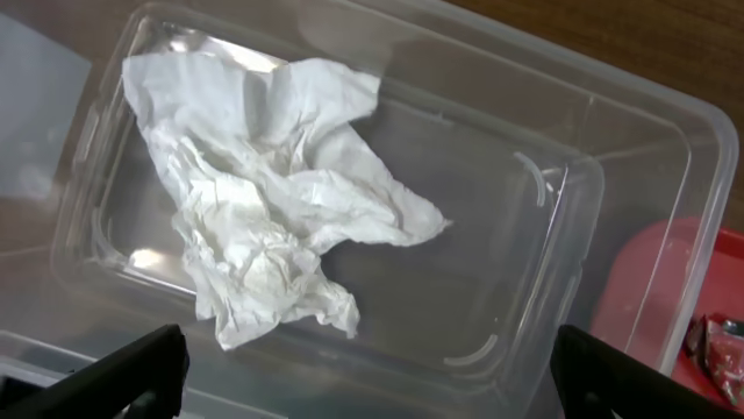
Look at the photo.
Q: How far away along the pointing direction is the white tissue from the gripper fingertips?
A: About 131 mm.
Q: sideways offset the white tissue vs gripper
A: For the white tissue: 51 mm to the left.
